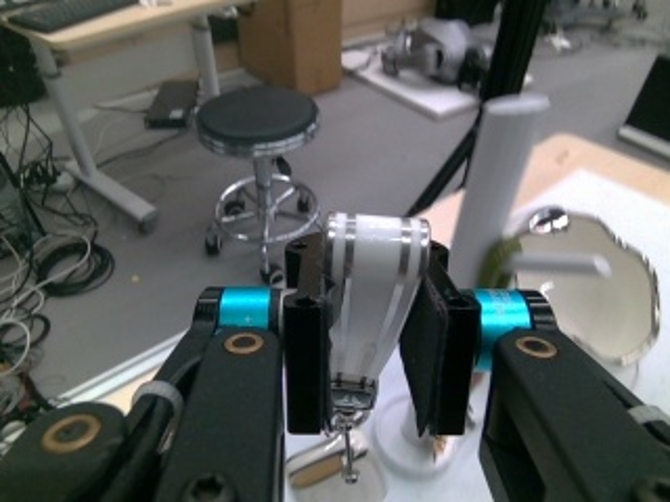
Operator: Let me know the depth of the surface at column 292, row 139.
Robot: Roughly 1079 millimeters.
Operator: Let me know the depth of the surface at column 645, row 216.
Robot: Roughly 539 millimeters.
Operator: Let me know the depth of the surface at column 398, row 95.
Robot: Roughly 2164 millimeters.
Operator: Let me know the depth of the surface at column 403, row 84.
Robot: Roughly 2235 millimeters.
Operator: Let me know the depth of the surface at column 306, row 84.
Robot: Roughly 2199 millimeters.
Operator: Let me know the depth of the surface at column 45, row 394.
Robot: Roughly 1037 millimeters.
